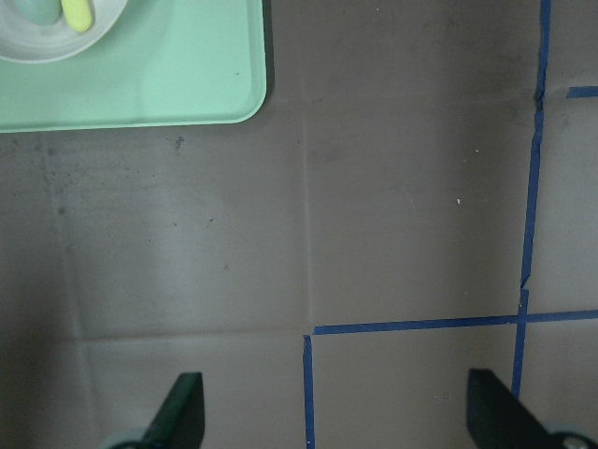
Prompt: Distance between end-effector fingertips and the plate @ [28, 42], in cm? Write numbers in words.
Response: forty-one centimetres

